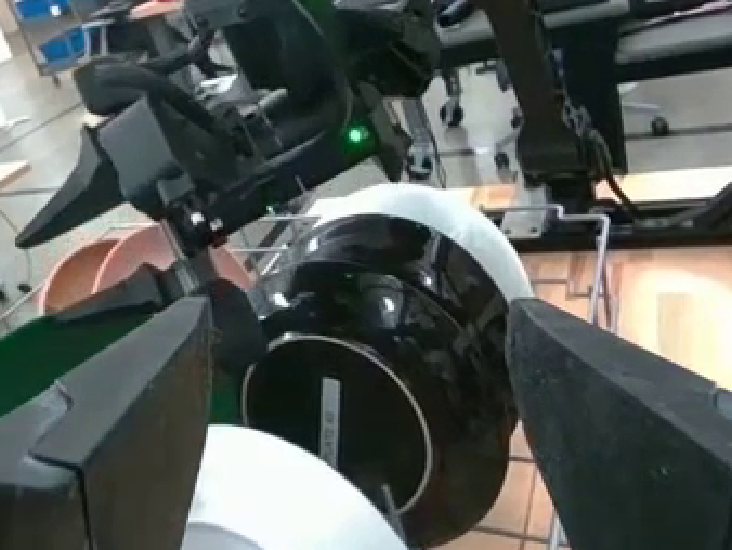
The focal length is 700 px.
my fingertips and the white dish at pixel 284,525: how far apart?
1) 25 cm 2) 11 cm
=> 1) 25 cm
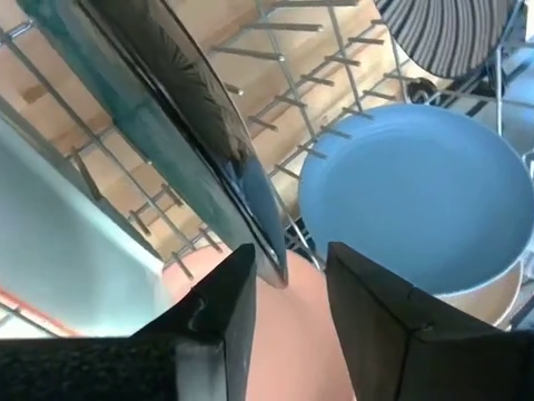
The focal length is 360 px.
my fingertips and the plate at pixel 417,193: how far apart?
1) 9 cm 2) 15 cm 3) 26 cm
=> 3) 26 cm
